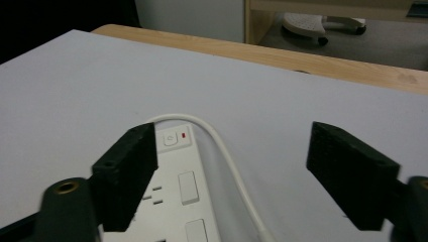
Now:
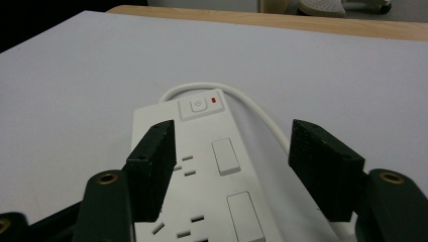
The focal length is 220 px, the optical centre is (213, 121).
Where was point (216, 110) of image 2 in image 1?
[185, 145]
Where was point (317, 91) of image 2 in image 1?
[274, 126]
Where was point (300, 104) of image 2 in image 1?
[259, 138]
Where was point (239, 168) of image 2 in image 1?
[198, 199]
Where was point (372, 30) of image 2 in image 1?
[330, 67]
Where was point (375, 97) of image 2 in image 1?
hidden
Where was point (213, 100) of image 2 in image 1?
[183, 135]
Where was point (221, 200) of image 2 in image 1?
[181, 226]
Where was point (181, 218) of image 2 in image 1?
[147, 241]
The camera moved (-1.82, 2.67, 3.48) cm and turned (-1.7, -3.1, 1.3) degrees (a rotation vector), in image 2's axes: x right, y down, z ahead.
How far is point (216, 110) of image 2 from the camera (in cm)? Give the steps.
Match in image 1: (185, 145)
Lens distortion: small
Corrected for the turn = (185, 145) rotated by (1.7, 3.1, -1.3) degrees = (198, 139)
Shift in y = 139 - 110 = 29 px
Pixels from centre = 139 - 121 = 18 px
Depth = (focal length × move down - pixels from centre × move ahead) / shift = (220 × 2.67 - 18 × 3.48) / 29 = (587.4 - 62.64) / 29 = 524.76 / 29 = 18.1 cm
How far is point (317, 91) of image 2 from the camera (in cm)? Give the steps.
Match in image 1: (274, 126)
Lens distortion: small
Corrected for the turn = (274, 126) rotated by (1.7, 3.1, -1.3) degrees = (287, 118)
Shift in x = 287 - 317 = -30 px
Pixels from centre = 287 - 213 = 74 px
Depth = (focal length × move right - pixels from centre × move ahead) / shift = (220 × (-1.82) - 74 × 3.48) / (-30) = (-400.4 - 257.52) / (-30) = -657.92 / (-30) = 21.9 cm
